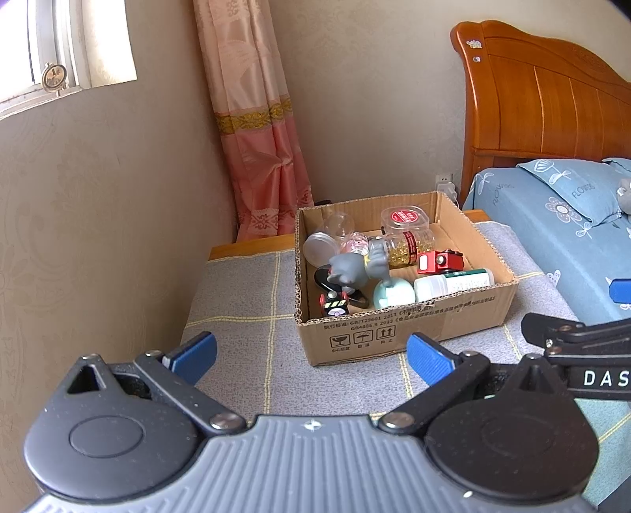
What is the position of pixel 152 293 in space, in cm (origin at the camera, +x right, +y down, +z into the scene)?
(-25.6, 4.6, 42.0)

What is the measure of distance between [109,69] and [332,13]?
2.785 feet

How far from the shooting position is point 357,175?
1.19m

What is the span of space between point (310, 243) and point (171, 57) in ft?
1.80

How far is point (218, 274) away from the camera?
0.47 meters

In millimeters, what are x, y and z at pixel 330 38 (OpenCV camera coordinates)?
(68, -836, 851)

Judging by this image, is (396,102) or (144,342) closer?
(144,342)

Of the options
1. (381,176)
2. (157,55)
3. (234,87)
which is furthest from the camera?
(381,176)

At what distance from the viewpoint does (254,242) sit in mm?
538

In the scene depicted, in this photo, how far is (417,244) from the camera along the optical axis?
1.270 feet

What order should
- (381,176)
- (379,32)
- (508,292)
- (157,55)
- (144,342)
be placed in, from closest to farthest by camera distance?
(508,292) → (144,342) → (157,55) → (379,32) → (381,176)

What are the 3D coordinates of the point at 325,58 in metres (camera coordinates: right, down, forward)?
(0.048, -0.768, 0.899)

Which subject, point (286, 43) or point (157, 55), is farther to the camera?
point (286, 43)

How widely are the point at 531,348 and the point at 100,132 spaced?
2.083 feet

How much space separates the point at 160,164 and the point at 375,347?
483 millimetres

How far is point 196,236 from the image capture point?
629 mm

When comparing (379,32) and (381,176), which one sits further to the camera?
(381,176)

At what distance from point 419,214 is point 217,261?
1.164 ft

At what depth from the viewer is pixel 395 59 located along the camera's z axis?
0.90 meters

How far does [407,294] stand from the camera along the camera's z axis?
0.34m

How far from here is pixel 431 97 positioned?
985 mm

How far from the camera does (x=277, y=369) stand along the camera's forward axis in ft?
1.06

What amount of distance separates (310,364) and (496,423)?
0.28 metres
